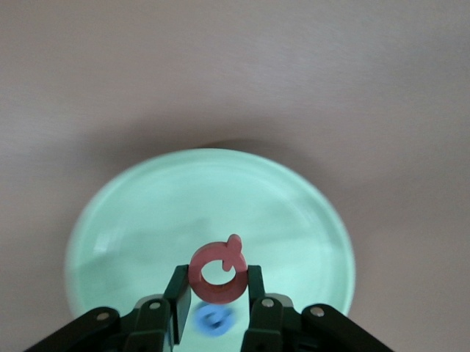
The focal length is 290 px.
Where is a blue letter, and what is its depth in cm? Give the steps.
Pixel: (214, 320)
Opposite edges: (194, 317), (233, 322)
Apparent size = √((233 - 194)² + (322 - 317)²) = 39 px
True size ≈ 3.1 cm
Depth = focal length × true size / apparent size = 290 × 3.1 / 39 = 23.1 cm
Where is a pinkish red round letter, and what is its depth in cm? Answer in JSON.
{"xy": [217, 275], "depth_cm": 21.8}
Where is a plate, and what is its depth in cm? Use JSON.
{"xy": [147, 213], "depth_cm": 20.6}
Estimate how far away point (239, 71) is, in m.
0.188
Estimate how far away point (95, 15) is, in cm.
18.0
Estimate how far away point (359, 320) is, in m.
0.235
